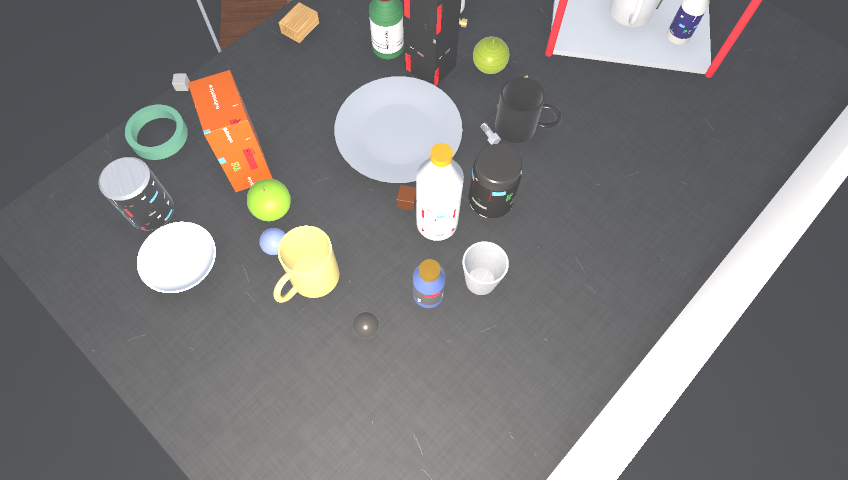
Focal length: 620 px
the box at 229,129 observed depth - 889 mm.
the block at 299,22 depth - 1146 mm.
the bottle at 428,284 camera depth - 877 mm.
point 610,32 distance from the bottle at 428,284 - 638 mm.
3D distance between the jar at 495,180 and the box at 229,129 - 390 mm.
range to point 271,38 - 1168 mm.
